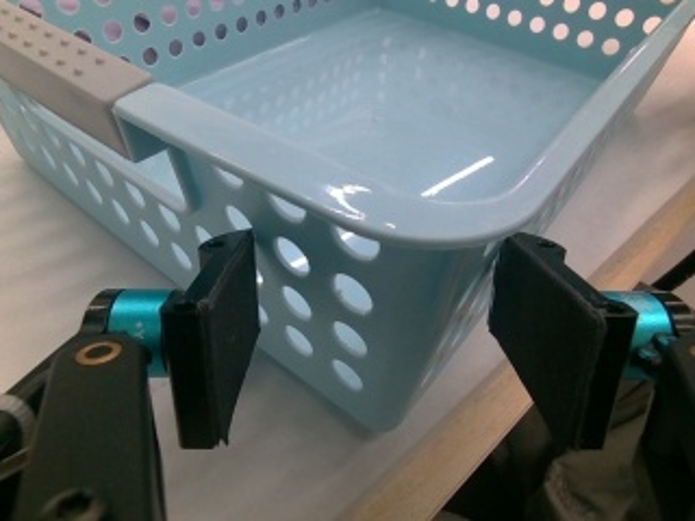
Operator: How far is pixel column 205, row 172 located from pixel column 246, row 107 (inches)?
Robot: Around 6.5 inches.
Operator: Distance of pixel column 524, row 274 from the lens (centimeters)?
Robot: Around 9.0 centimeters.
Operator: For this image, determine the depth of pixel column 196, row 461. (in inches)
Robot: Around 5.0 inches.
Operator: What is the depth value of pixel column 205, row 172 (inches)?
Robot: Around 3.9 inches.
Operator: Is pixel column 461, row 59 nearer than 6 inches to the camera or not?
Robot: Nope.
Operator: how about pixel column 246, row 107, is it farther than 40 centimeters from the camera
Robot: Nope.
